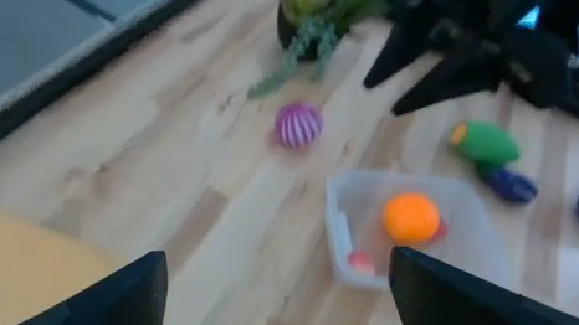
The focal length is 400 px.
axial distance tip to the ball seen at (298, 122): 35 centimetres
lateral move to align with the ball seen at (298, 122): 5 centimetres to the right
the toy orange seen at (411, 216) sideways distance from gripper: 16 centimetres to the right
approach-axis distance from fingertips to the toy orange seen at (411, 216): 28 centimetres
